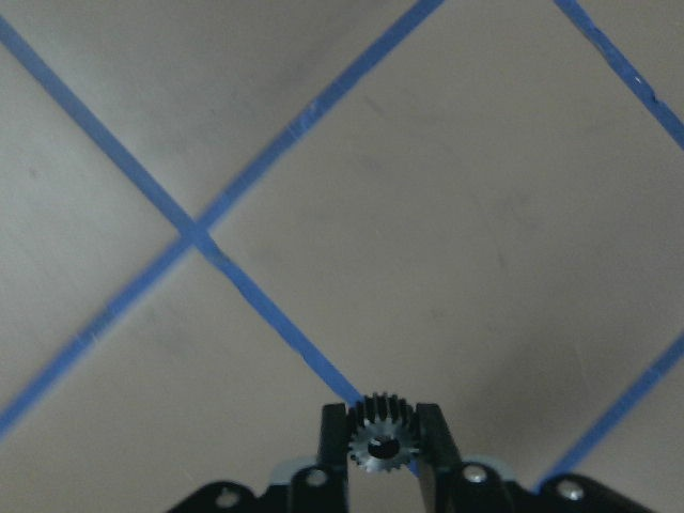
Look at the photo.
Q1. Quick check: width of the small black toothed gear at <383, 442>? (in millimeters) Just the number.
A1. 18

